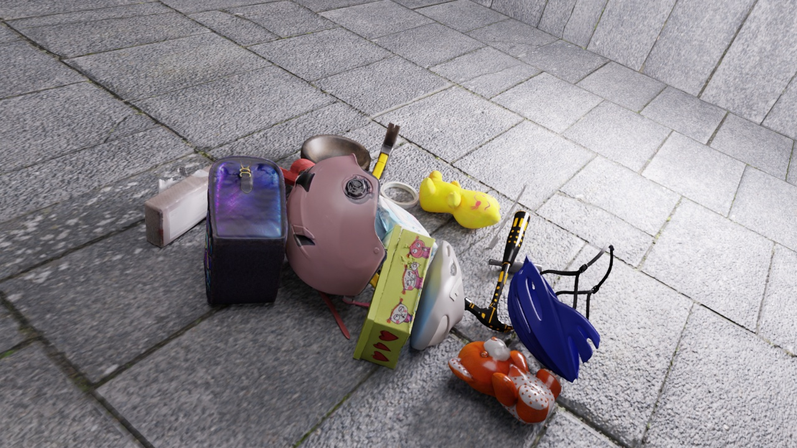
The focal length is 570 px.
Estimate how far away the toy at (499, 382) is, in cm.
93.1
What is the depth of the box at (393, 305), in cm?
98.0
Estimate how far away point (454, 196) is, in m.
1.26
